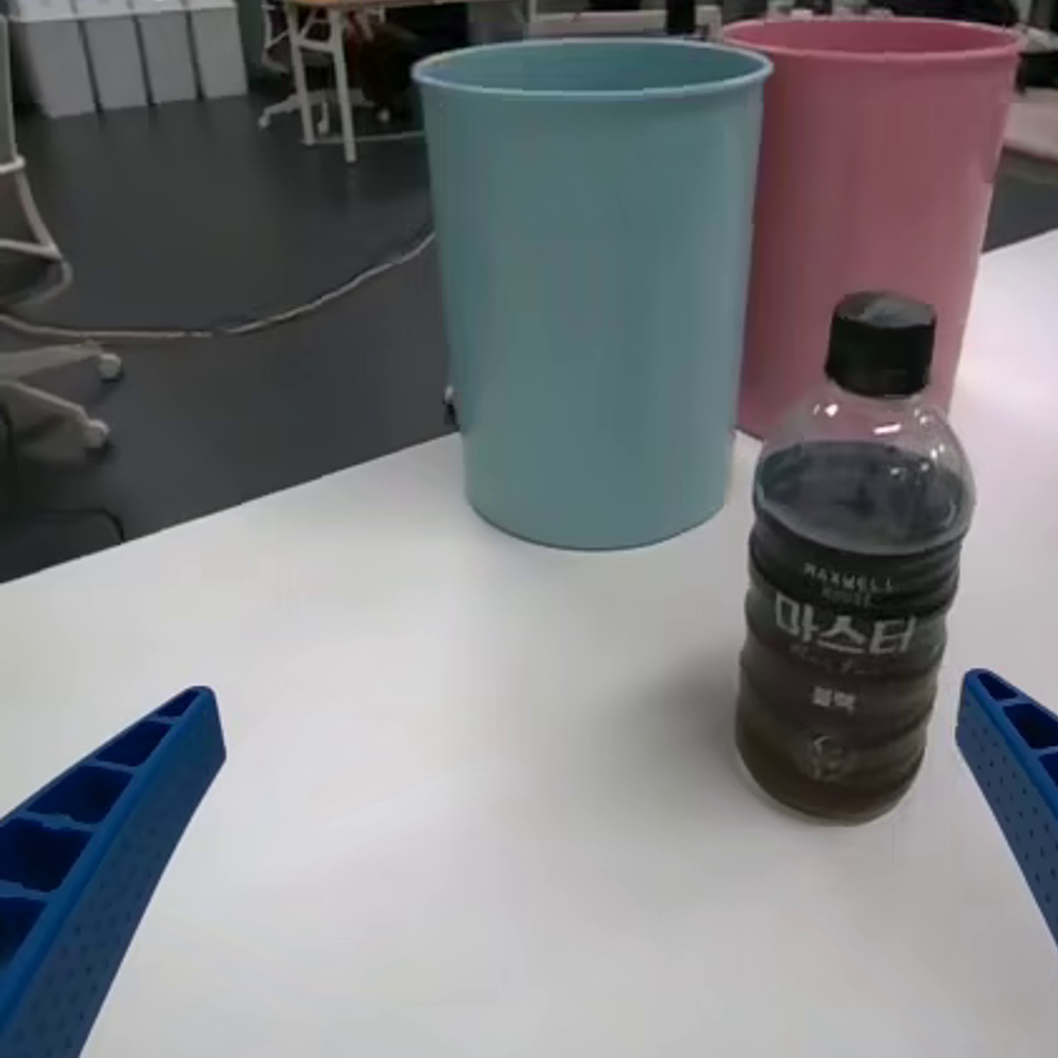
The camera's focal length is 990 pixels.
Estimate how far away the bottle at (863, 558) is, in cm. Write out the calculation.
Actual span ≈ 6.7 cm
Edges: (749, 536), (959, 578)
Span in the image = √((959 - 749)² + (578 - 536)²) = 214 px
Depth = focal length · actual span / span in the image = 990 · 6.7 / 214 = 31.0 cm
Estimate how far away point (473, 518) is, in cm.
52.6
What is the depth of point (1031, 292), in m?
0.796
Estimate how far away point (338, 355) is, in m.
2.745
